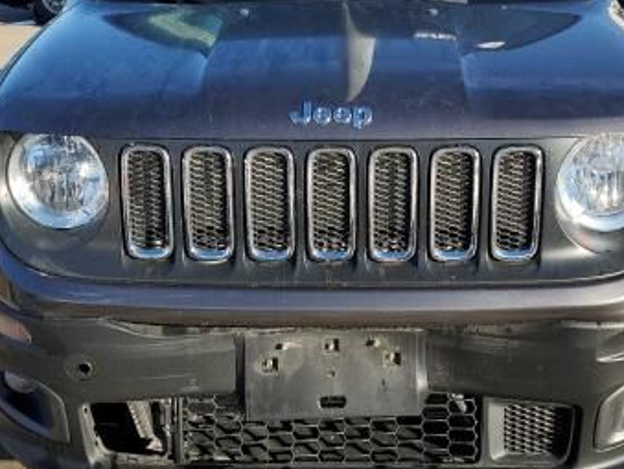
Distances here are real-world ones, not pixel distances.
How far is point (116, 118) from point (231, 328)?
1.82ft

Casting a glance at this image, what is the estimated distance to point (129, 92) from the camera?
209 cm

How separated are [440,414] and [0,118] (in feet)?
4.23

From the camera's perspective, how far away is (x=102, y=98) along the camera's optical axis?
2089mm

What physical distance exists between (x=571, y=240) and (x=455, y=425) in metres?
0.54

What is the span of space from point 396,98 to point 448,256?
1.27 ft

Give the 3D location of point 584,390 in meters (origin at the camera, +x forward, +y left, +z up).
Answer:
(2.04, -0.64, -0.36)

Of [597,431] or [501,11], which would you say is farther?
[501,11]

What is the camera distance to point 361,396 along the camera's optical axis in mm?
2056

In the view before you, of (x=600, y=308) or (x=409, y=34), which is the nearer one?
(x=600, y=308)

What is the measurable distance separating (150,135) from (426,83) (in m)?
0.66

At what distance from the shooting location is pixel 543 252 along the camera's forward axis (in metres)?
2.02

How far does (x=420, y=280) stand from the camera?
6.54ft

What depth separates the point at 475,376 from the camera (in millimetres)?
2033

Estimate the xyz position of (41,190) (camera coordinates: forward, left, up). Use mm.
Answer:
(2140, 657, 109)

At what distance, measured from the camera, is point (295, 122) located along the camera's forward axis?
1.97 m

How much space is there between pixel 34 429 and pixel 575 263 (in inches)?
54.9

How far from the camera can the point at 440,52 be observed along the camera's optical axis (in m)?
2.23

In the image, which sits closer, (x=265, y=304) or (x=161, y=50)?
(x=265, y=304)

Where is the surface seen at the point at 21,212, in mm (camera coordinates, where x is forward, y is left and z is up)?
(2146, 706, 56)

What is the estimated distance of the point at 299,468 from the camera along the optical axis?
2.18 meters
